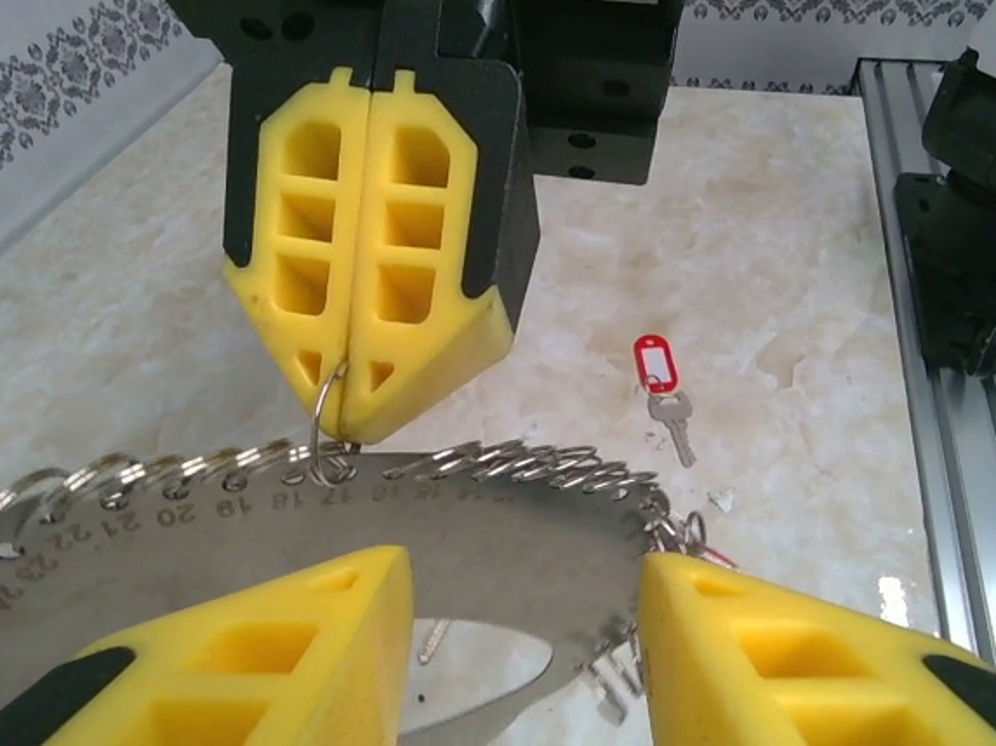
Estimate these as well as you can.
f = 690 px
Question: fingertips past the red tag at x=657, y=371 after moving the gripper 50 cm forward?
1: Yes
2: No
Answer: 1: Yes

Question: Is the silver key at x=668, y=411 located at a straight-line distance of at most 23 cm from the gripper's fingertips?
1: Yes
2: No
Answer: 2: No

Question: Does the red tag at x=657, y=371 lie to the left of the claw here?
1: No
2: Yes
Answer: 1: No

